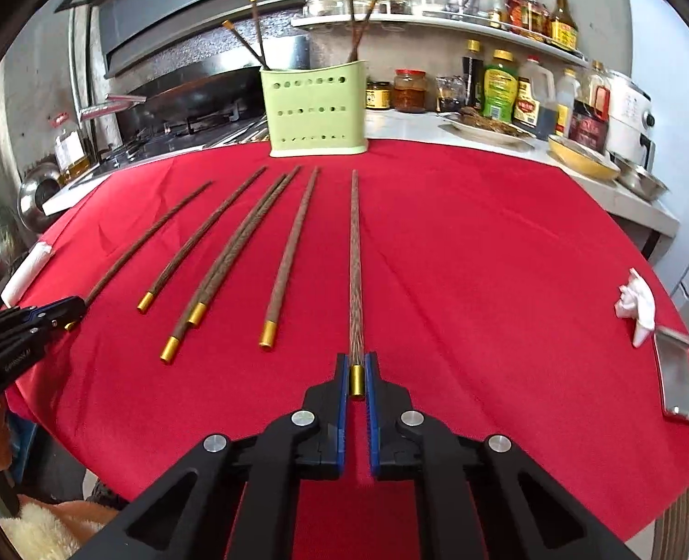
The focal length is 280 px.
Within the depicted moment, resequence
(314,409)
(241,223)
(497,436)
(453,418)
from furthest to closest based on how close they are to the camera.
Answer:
(241,223) → (453,418) → (314,409) → (497,436)

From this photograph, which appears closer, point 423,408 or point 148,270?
point 423,408

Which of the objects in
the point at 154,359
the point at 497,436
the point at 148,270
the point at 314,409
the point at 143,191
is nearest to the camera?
the point at 497,436

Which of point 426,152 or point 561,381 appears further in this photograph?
point 426,152

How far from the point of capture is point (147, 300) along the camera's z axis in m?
0.167

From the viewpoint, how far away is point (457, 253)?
0.195m

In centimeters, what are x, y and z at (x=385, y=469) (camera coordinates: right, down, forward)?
(1.0, 4.8, 6.0)

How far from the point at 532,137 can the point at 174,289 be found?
2.163 feet

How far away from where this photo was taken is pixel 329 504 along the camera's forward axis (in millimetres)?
85

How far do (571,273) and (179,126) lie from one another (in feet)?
2.933

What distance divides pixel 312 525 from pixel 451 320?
0.412 ft

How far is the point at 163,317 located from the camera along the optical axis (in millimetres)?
162

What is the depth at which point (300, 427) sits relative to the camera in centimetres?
7.0

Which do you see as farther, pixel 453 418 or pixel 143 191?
pixel 143 191

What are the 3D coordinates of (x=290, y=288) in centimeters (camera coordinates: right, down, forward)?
(-3.4, 0.5, 17.6)

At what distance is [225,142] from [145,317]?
492 millimetres

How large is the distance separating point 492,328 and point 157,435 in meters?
0.191

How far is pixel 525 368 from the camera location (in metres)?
0.124

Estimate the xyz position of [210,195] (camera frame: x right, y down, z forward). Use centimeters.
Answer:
(-15.8, -10.1, 29.8)

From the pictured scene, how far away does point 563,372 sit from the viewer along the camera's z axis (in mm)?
117

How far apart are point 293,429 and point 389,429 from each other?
0.089ft

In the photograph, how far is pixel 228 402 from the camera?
0.394 feet

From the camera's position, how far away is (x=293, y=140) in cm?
36.3
